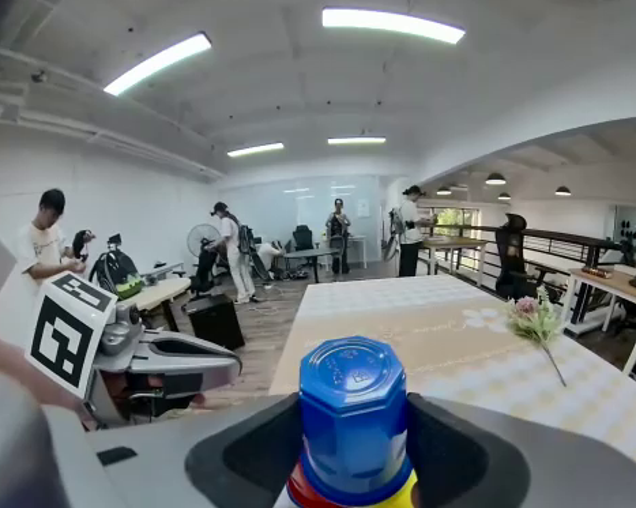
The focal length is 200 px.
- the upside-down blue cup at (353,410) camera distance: 0.2 ft
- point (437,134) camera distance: 11.8 ft
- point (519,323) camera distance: 1.2 ft
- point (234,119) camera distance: 13.6 ft
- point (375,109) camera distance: 12.7 ft
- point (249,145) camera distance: 16.0 ft
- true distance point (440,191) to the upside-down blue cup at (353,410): 19.9 ft
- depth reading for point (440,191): 16.0 ft
